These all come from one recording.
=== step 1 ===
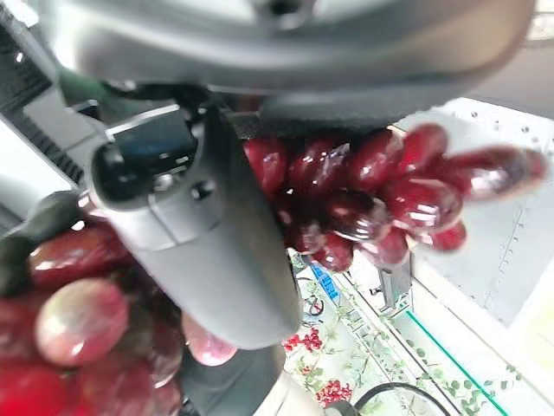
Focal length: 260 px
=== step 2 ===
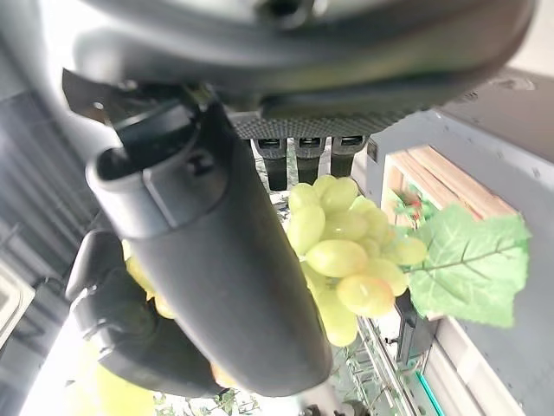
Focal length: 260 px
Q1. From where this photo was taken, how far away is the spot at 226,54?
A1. 45 mm.

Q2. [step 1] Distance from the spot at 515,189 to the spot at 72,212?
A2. They're about 194 mm apart.

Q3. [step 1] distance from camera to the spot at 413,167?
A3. It's about 97 mm away.

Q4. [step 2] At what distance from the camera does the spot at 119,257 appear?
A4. Maybe 149 mm.

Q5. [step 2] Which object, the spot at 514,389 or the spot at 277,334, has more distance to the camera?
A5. The more distant is the spot at 514,389.

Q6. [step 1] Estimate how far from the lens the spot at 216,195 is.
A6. Around 52 mm.

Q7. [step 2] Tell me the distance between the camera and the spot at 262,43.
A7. 43 mm, roughly.

